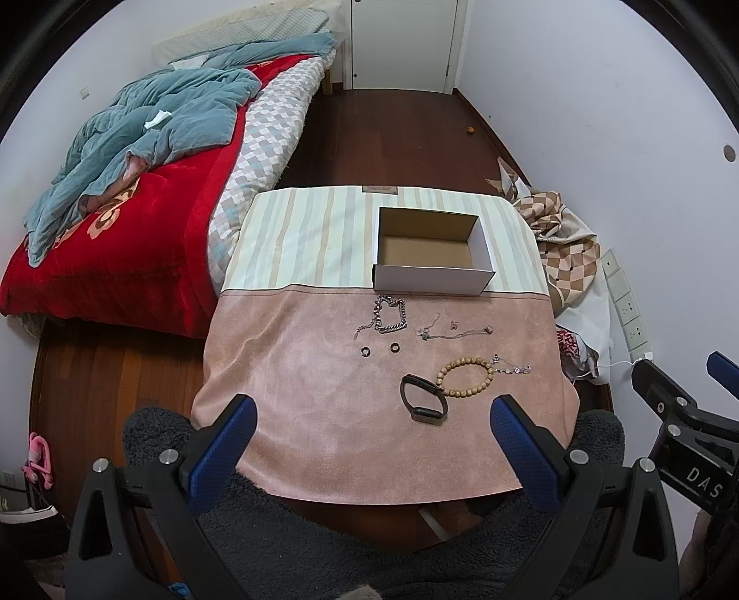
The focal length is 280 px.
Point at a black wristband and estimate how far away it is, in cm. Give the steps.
Location: (419, 413)
Edges: (415, 420), (430, 381)
Size in the image = sqrt((430 - 415)^2 + (420 - 381)^2) = 42 px
Physical size: about 5.6 cm
Distance from the camera = focal length * physical size / size in the image = 280 * 5.6 / 42 = 37.3 cm
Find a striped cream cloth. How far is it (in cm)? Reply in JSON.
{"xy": [309, 236], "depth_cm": 48.6}
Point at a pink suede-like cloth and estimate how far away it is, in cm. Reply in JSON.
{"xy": [337, 436], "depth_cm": 34.5}
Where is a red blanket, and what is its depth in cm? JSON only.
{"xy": [132, 265], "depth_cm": 44.3}
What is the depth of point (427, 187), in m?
1.212
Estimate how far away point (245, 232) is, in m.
0.493
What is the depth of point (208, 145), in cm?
55.6
